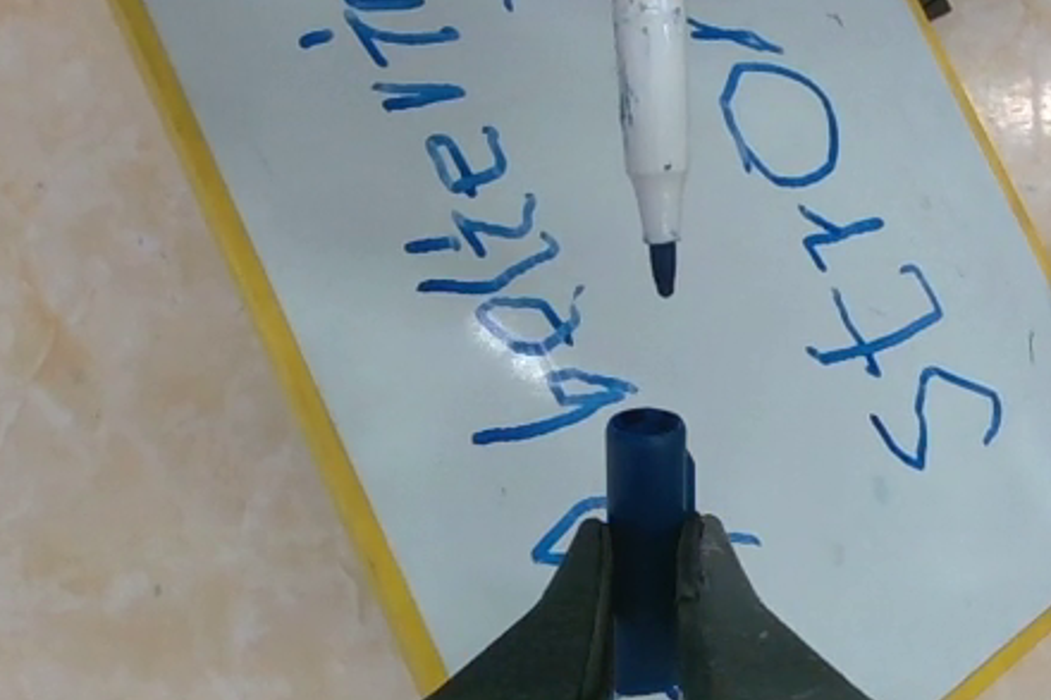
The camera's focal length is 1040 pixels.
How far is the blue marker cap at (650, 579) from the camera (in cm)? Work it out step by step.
Real span ≈ 4.0 cm
Opposite edges: (650, 409), (650, 691)
Apparent span = 691 - 409 = 282 px
Distance from the camera = focal length × real span / apparent span = 1040 × 4.0 / 282 = 14.8 cm
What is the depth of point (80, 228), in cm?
45.4
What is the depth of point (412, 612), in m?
0.216
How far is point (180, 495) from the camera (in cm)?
44.6
